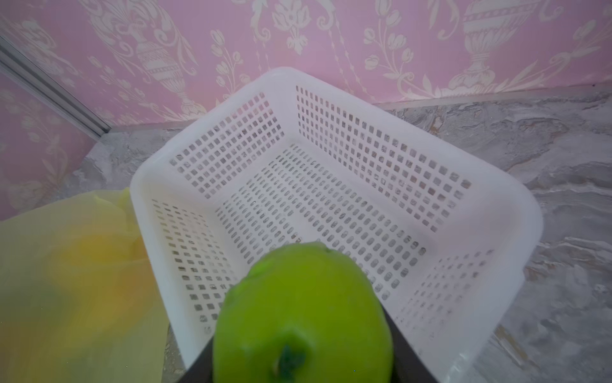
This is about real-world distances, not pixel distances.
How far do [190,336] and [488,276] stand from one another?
0.213 meters

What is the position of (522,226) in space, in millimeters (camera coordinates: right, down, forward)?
(149, 26, 149)

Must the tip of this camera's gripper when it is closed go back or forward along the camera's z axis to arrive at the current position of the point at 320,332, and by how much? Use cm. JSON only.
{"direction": "back", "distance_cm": 3.8}

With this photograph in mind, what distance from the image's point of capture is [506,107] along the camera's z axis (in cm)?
32.6

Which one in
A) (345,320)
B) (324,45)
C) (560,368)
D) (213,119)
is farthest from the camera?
(324,45)

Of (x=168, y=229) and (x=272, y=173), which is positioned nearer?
(x=168, y=229)

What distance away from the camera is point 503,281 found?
0.136m

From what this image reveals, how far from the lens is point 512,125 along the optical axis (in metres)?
0.308

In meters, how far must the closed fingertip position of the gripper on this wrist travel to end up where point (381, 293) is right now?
0.172

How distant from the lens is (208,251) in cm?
26.5

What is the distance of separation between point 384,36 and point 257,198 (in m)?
0.296

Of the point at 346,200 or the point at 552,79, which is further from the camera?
the point at 552,79

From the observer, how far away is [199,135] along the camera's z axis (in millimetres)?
299

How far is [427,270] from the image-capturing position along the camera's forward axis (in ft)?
0.753

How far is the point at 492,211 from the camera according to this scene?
0.173m

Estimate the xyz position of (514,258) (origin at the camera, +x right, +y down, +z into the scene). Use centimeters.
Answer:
(13.5, 4.4, 14.0)

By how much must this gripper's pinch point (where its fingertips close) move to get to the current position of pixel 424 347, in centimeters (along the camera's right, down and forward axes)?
(7.7, 4.8, 4.6)

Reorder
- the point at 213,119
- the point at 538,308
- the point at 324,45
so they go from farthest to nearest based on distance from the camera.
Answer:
1. the point at 324,45
2. the point at 213,119
3. the point at 538,308

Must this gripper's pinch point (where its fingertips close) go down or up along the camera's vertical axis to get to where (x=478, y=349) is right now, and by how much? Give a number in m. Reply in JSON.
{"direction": "down", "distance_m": 0.037}

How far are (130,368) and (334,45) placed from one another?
0.488 metres

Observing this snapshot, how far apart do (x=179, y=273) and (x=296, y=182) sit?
0.612ft

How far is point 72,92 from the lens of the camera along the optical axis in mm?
519

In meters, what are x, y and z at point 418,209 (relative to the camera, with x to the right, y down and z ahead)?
(0.125, 0.024, 0.243)

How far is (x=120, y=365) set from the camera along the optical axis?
0.253 m

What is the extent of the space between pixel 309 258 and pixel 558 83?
502 millimetres

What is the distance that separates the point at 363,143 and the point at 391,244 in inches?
4.69

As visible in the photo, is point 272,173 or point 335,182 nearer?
point 335,182
